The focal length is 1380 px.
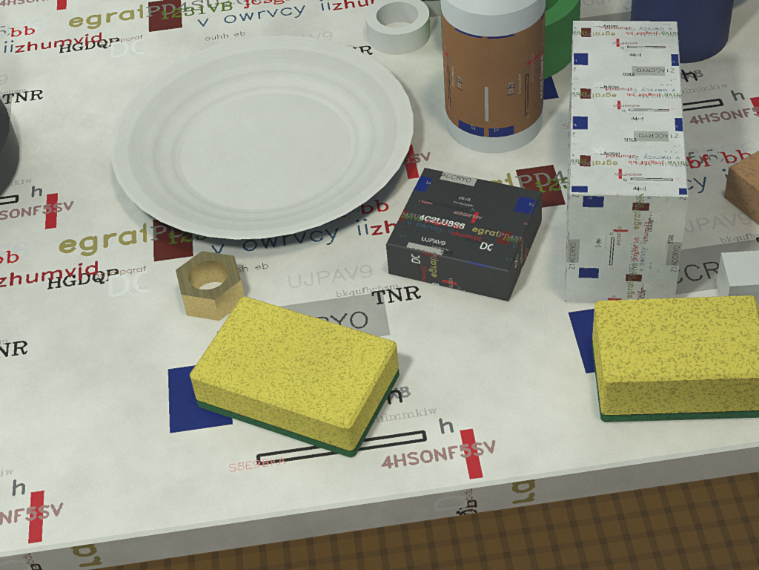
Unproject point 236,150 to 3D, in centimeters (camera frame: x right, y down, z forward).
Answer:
(-10.1, -9.5, 97.8)

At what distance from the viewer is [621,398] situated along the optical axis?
78.5 cm

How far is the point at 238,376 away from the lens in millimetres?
805

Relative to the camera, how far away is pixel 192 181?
37.77 inches

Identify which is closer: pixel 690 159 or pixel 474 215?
pixel 474 215

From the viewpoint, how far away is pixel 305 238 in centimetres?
92.0

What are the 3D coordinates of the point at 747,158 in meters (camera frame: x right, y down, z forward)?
(0.240, -0.082, 0.901)

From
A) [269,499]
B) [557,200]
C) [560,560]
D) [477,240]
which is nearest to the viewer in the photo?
[269,499]

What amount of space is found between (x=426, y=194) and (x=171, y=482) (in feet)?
0.82

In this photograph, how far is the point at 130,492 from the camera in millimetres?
793

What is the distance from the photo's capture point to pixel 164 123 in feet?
3.26

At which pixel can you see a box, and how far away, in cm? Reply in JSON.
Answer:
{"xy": [625, 162], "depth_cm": 81.0}

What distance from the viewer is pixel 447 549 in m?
1.70

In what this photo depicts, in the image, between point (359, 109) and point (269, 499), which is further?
point (359, 109)

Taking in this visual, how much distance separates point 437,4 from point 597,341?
1.212 feet

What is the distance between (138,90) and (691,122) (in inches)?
15.60

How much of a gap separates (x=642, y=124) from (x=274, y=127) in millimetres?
284

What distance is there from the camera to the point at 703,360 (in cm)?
77.7
